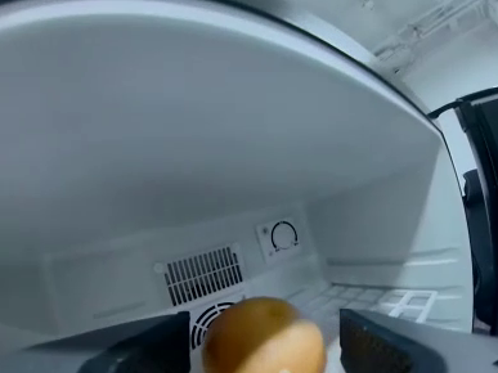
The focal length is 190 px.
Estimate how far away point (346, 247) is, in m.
0.254
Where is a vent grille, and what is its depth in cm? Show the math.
Position in the image: (205, 274)
Edges: (167, 285), (239, 265)
Apparent span = √((239 - 167)² + (285 - 265)²) = 75 px
Physical span ≈ 8.8 cm
Depth = focal length × physical span / apparent span = 190 × 8.8 / 75 = 22.3 cm
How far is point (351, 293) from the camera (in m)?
0.240
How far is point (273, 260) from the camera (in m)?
0.266
